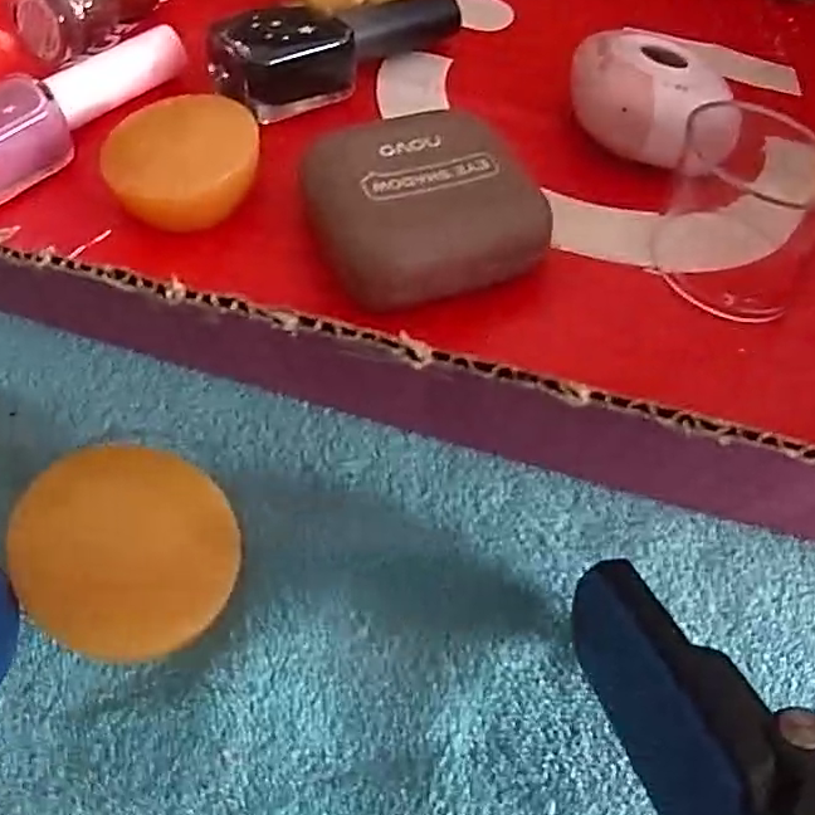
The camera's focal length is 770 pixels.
If the orange dome stays put and the black nail polish at (292, 59) is nudged sideways toward it, is the black nail polish at (292, 59) nudged right or left?
A) left B) right
Answer: A)
Is this statement true or false: the black nail polish at (292, 59) is not to the right of the orange dome?
A) true B) false
Answer: B)
Which would a tape measure from the camera show a bigger reading for, the orange dome or the glitter bottle at (72, 5)?
A) the glitter bottle B) the orange dome
Answer: A)
Leaving out the nearer of the orange dome and the black nail polish at (292, 59) to the camera, is the orange dome the one left?
A) no B) yes
Answer: A)
